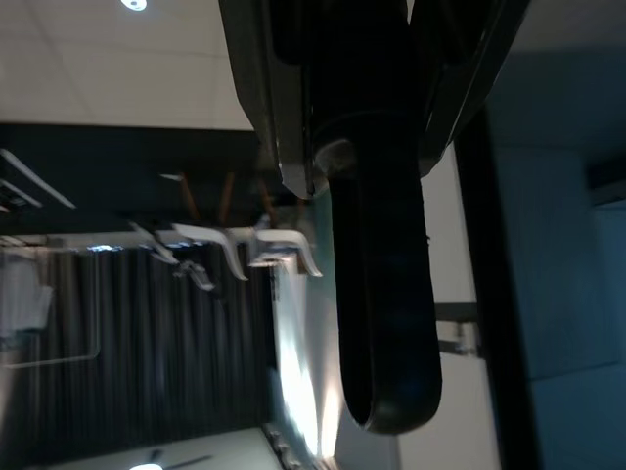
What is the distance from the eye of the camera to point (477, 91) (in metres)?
0.070

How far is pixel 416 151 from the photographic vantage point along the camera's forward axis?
6.9cm

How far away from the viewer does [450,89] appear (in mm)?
68

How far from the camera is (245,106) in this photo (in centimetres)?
7.1

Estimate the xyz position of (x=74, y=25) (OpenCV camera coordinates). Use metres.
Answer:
(-0.573, -0.511, 0.935)

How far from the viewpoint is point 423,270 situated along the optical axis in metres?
0.064

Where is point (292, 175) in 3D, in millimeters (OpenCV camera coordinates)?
(-4, -14, 86)

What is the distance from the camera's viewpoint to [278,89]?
0.064 meters

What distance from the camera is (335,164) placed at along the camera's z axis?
0.072 meters

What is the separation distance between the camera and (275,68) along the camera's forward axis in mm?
61

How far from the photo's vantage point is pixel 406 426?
0.223 feet

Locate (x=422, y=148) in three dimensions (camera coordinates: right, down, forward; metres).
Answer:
(0.022, -0.018, 0.080)
